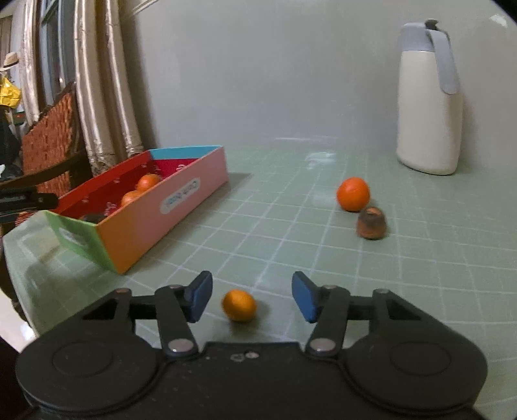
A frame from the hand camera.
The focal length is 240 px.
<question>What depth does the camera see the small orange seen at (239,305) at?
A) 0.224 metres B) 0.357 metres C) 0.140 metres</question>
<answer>C</answer>
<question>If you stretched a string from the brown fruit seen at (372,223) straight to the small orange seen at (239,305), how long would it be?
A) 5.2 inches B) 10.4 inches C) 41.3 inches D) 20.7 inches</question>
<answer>A</answer>
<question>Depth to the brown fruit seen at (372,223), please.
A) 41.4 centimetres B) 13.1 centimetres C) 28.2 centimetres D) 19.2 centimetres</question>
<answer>D</answer>
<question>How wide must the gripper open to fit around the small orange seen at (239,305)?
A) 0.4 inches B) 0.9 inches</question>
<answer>B</answer>
